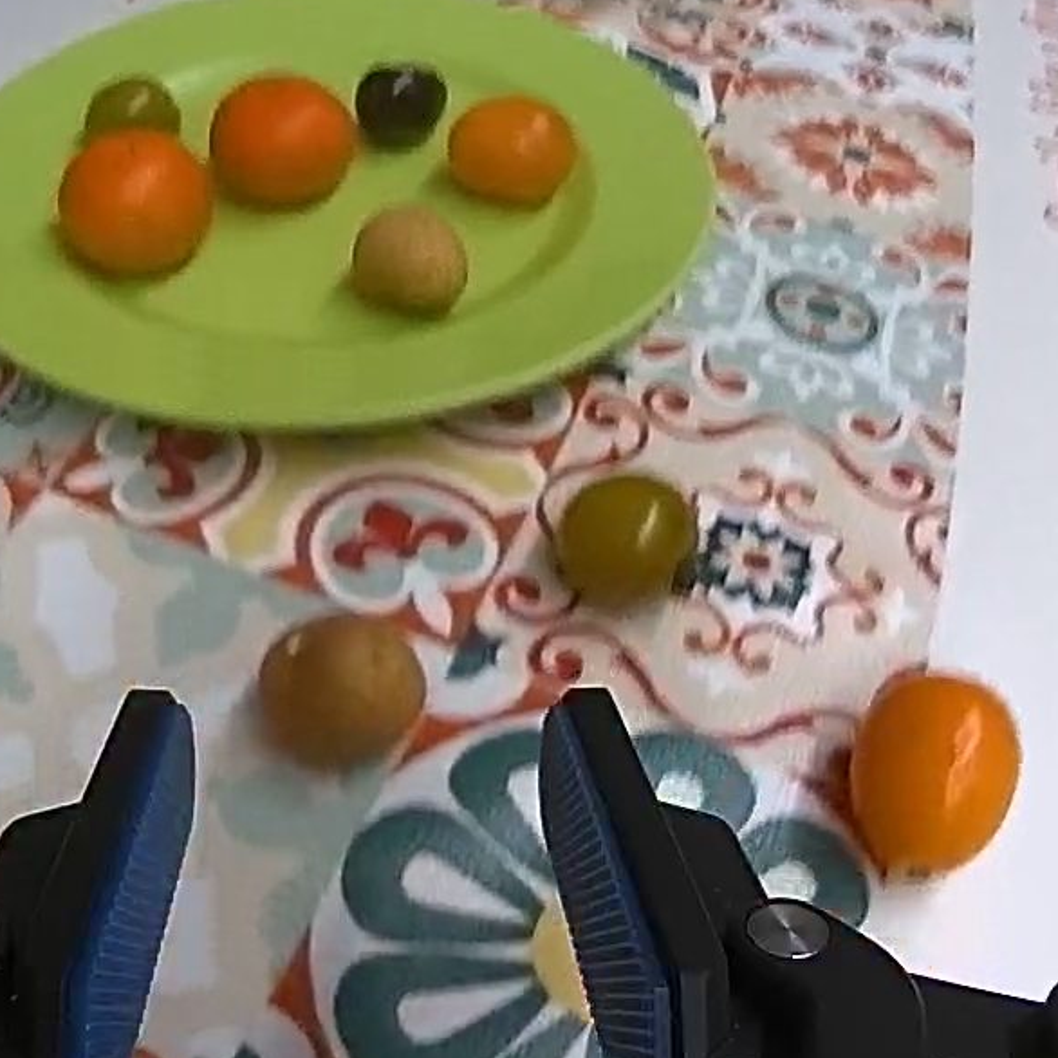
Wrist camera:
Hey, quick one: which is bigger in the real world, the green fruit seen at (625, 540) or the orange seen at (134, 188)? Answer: The orange
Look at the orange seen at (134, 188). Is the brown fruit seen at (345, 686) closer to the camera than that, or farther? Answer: Closer
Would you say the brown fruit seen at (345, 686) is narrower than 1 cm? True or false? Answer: False
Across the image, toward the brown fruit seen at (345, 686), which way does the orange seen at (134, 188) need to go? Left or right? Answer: Right
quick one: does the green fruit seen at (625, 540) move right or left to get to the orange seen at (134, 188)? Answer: Left
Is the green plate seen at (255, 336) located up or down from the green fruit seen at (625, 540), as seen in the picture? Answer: Up
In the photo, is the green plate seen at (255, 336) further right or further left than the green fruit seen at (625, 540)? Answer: Left
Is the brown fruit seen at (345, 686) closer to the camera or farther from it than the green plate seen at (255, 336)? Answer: Closer
